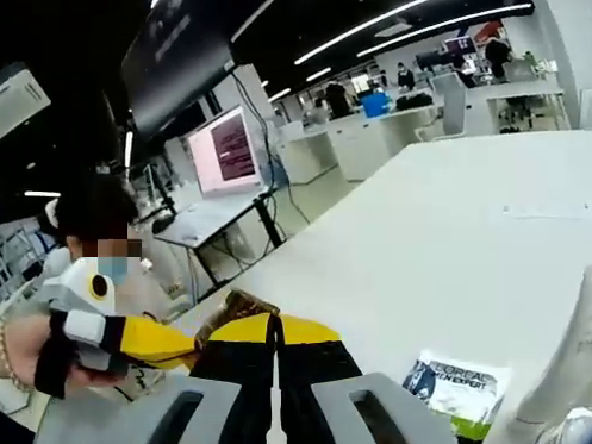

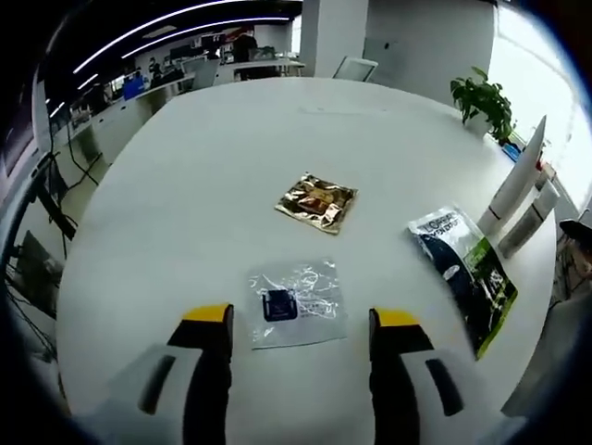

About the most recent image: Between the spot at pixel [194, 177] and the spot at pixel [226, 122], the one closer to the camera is the spot at pixel [194, 177].
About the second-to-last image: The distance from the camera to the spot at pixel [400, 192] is 0.65 meters.
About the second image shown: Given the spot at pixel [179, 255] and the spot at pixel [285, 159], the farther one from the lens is the spot at pixel [285, 159].
